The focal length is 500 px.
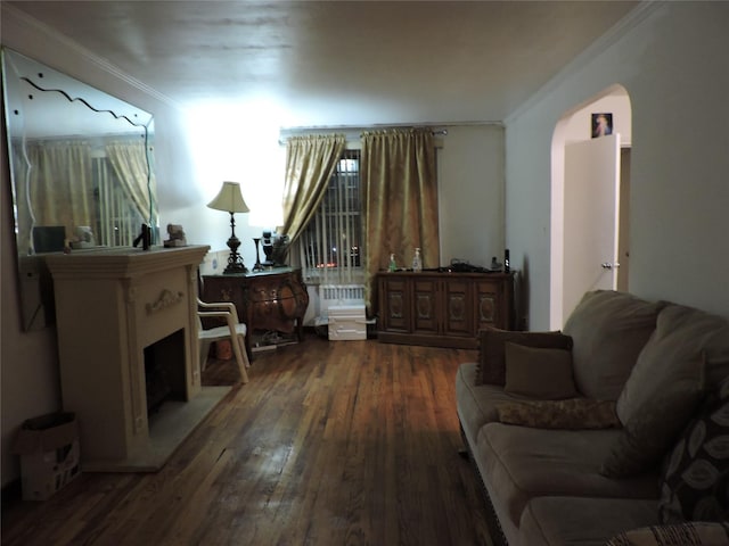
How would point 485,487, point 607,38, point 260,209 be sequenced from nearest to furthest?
point 485,487 < point 607,38 < point 260,209

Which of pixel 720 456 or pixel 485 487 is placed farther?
pixel 485 487

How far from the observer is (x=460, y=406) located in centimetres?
265

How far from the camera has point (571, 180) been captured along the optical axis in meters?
4.22

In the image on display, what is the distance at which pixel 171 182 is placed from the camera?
423 cm

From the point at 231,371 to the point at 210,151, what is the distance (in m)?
2.29

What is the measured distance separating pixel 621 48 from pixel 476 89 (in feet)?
4.60

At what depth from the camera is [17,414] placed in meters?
2.43

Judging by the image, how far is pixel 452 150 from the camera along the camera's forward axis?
5637 mm

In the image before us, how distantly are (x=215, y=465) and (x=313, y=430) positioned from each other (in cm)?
65

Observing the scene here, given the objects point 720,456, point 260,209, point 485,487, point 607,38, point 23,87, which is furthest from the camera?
point 260,209

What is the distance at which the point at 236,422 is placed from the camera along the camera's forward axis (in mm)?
3289

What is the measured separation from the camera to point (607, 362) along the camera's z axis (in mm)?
2254

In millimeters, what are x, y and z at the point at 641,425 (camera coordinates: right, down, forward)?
(887, 490, 1587)

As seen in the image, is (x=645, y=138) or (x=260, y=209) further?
(x=260, y=209)

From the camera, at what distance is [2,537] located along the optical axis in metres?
2.08

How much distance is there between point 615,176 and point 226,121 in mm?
3654

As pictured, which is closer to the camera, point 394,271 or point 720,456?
point 720,456

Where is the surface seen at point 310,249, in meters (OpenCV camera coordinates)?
(-0.64, -0.27, 5.83)

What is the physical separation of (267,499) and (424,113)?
393 centimetres

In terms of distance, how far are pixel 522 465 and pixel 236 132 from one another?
493 cm

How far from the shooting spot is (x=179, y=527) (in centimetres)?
214

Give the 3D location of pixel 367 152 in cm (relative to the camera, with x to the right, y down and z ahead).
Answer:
(3, -135, 557)
